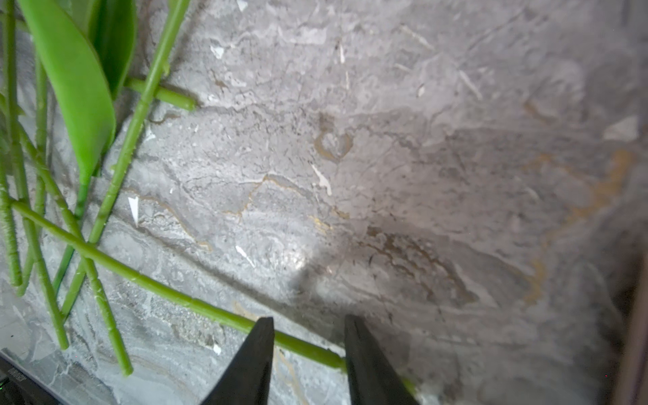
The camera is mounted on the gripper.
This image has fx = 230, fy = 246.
* **the spot at pixel <331, 182> range from camera:** 9.0cm
* **the spot at pixel <486, 332> vs the spot at pixel <116, 214> farther:** The spot at pixel <116, 214>
* **the spot at pixel <193, 41> vs the spot at pixel <519, 373> nearer:** The spot at pixel <519, 373>
